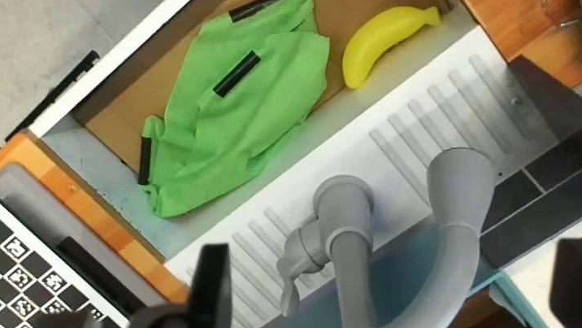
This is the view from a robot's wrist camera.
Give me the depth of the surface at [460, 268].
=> around 27.9 centimetres
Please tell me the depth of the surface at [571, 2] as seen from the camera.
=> around 41.8 centimetres
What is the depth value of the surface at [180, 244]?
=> around 53.4 centimetres
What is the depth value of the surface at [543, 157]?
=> around 46.7 centimetres
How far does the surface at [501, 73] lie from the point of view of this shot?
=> around 45.1 centimetres
